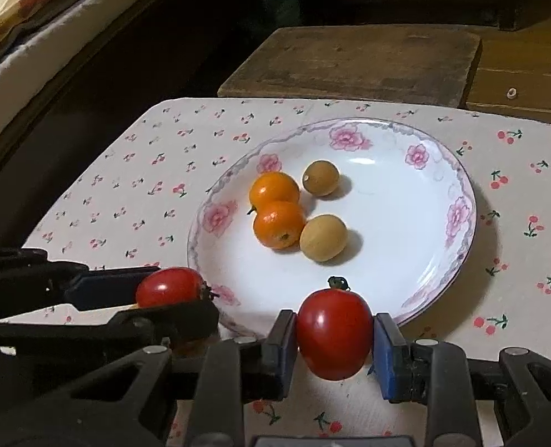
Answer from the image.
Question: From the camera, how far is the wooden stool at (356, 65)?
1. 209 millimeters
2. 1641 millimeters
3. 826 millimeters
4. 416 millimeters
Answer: 4. 416 millimeters

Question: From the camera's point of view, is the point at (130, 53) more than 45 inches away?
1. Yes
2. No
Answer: 2. No

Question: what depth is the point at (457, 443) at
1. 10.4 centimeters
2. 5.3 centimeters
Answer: 2. 5.3 centimeters

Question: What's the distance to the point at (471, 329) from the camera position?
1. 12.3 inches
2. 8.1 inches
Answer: 2. 8.1 inches

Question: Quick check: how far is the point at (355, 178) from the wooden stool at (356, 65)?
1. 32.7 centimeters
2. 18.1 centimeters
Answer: 2. 18.1 centimeters

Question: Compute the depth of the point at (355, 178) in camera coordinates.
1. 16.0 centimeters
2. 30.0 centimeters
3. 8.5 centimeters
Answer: 2. 30.0 centimeters

